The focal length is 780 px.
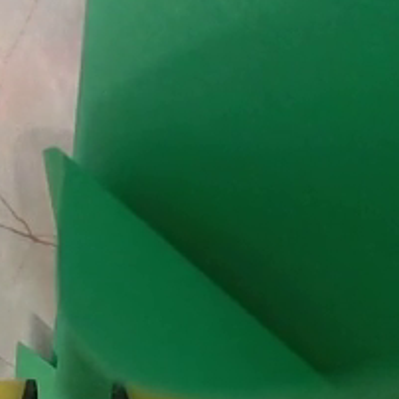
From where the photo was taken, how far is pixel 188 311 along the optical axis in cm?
8.3

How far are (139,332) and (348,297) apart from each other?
1.07 inches

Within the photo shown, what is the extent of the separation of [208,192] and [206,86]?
0.01 m

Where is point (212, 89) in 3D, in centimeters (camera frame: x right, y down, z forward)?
(0.1, -1.0, 7.1)

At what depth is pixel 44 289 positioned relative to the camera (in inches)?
4.08

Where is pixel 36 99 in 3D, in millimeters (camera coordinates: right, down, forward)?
(-19, -12, 89)

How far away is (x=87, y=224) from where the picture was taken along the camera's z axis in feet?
0.29

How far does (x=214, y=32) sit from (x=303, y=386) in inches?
1.33

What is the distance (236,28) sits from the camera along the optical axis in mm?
67

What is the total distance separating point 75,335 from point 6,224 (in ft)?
0.06

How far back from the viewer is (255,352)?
79 millimetres

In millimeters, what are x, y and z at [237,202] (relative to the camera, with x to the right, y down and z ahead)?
(3, 0, 74)

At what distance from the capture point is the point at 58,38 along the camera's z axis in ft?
0.27

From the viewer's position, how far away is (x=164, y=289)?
0.277 feet

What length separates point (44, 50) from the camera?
0.09m

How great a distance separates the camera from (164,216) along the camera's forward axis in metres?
0.08
